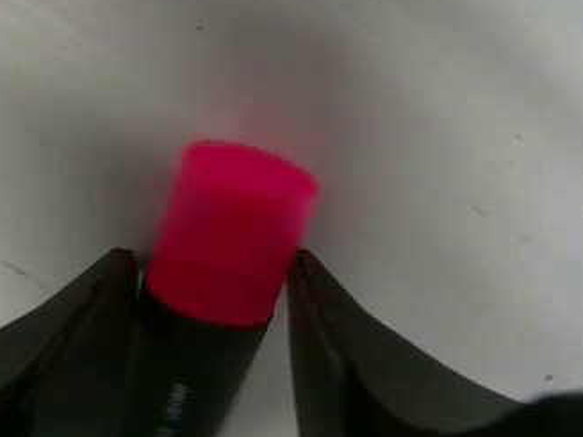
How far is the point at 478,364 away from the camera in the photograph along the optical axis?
0.166 meters

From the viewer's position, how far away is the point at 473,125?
0.132 metres

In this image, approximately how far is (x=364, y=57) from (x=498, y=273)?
0.186 feet

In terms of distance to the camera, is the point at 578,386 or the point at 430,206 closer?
the point at 430,206

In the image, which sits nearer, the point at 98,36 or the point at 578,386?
the point at 98,36

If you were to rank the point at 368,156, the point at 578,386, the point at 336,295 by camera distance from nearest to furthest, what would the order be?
the point at 336,295, the point at 368,156, the point at 578,386

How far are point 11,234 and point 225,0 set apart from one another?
6.9 centimetres

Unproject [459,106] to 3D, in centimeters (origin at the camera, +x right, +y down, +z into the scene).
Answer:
(3.1, -2.1, 13.0)

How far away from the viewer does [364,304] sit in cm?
15.6

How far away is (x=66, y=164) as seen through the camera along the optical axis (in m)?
0.137

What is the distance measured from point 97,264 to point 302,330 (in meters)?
0.041

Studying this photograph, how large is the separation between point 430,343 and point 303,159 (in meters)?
0.055

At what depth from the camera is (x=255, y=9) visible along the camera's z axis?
12.0 cm

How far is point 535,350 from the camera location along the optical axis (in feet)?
0.535

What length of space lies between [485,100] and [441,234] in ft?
0.098

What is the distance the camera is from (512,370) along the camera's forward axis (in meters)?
0.166

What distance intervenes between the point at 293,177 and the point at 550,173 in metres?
0.050

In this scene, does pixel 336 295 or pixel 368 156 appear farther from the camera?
pixel 368 156

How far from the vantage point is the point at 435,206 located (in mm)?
142

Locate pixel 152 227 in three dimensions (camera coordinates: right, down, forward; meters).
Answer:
(-0.029, 0.002, 0.145)

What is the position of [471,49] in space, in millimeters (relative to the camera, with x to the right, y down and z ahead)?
(32, -30, 124)

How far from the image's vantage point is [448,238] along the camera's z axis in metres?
0.146

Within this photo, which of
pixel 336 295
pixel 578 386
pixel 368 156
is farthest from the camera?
pixel 578 386
